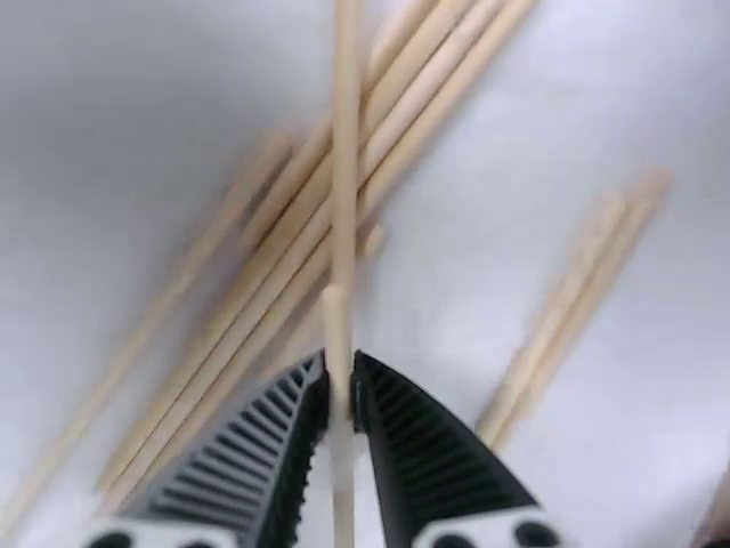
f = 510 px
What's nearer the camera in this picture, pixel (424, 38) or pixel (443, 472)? pixel (443, 472)
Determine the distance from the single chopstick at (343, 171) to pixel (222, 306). 5.7 centimeters
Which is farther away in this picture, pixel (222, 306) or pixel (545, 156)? pixel (222, 306)
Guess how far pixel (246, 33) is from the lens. 12.9 centimeters
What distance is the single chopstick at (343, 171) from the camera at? 13.9 centimeters
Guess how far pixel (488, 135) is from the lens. 13.6 centimeters
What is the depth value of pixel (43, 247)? 15.4 centimeters
